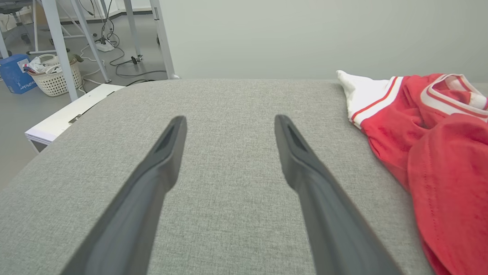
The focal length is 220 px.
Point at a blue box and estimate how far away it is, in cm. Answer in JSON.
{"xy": [19, 82], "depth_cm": 127.8}
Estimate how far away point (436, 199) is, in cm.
16.8
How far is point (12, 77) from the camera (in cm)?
124.7
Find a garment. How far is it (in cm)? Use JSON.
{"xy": [443, 147], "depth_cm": 18.6}
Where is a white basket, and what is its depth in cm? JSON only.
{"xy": [50, 82], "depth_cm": 117.7}
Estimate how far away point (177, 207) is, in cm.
20.9
